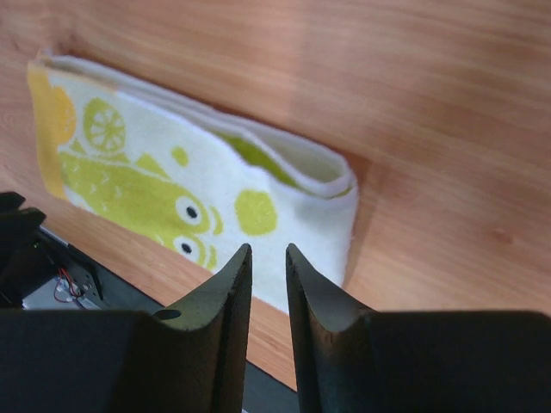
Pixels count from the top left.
In camera coordinates, point (335, 59) has a depth of 6 in.
In camera coordinates, point (333, 31) has a depth of 5 in.
In camera coordinates, point (541, 202) has a depth of 5 in.
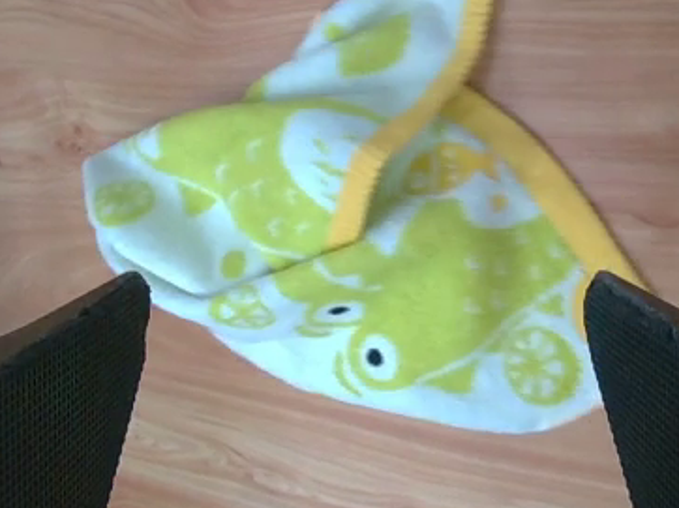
In camera coordinates, point (514, 27) has a depth of 12 in.
In camera coordinates, point (631, 44) has a depth of 12 in.
In camera coordinates, point (394, 199) has a depth of 13 in.
